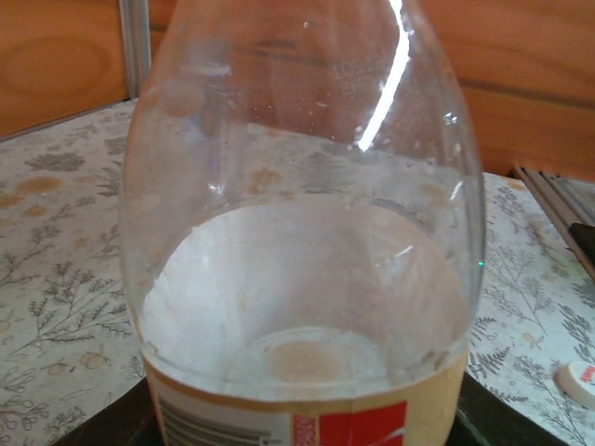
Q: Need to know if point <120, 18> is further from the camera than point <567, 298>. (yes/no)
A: yes
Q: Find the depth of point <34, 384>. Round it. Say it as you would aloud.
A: eight inches
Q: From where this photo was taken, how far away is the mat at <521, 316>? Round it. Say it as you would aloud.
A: twelve inches
